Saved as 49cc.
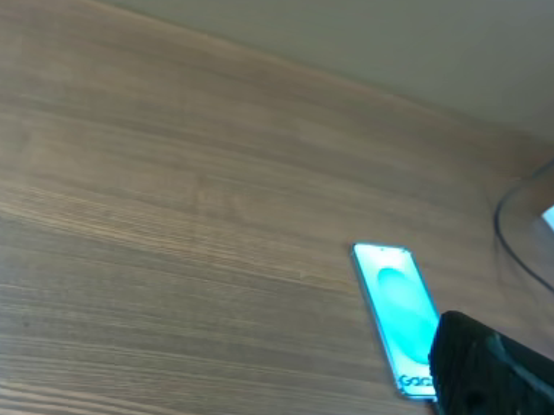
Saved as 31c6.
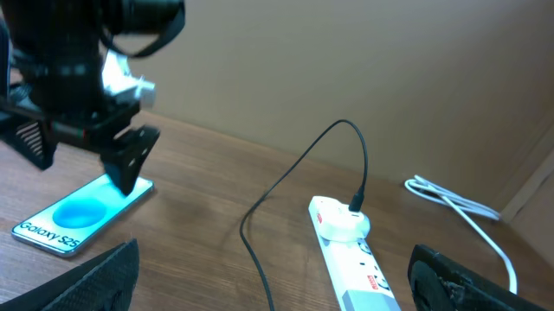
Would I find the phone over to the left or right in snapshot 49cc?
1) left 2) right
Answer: 2
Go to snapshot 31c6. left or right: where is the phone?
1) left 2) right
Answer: 1
